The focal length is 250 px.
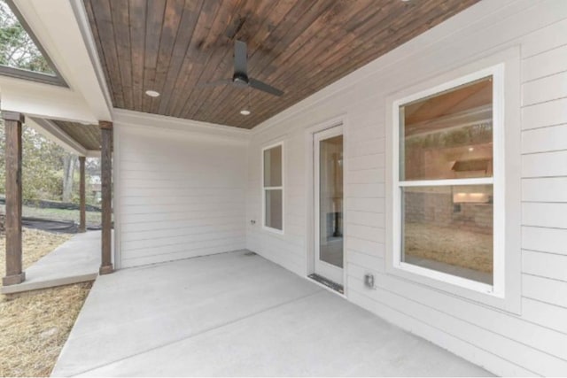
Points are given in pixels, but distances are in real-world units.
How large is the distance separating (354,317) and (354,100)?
95.8 inches

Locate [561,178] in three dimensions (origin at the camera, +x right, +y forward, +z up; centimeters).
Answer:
(172, 156, 7)

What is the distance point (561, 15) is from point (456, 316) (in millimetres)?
2197

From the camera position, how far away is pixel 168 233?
472 centimetres

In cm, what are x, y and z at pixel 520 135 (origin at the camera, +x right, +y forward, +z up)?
(162, 172, 37)

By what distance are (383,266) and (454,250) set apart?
68 cm

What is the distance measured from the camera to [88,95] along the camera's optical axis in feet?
10.1

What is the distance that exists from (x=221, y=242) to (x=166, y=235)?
43.0 inches

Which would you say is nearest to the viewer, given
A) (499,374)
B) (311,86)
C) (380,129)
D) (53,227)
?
(499,374)

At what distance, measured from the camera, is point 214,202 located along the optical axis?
17.2 ft

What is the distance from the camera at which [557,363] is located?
156 cm

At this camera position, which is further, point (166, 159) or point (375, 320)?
point (166, 159)

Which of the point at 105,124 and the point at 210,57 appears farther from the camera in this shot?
the point at 105,124

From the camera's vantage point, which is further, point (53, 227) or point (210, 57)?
point (53, 227)

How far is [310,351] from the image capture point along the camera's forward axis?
2.08 metres

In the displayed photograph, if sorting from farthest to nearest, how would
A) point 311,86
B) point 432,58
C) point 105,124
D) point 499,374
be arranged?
point 105,124, point 311,86, point 432,58, point 499,374

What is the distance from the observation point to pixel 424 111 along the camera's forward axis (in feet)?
7.84

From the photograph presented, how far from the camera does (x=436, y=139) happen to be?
234 centimetres

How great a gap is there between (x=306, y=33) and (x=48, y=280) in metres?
4.88

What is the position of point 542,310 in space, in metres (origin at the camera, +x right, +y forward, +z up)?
(1.67, 1.62, -0.78)

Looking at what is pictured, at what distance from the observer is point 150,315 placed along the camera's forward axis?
106 inches

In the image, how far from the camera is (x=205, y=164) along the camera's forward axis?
5.16 m

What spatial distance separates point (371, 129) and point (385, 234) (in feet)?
3.74
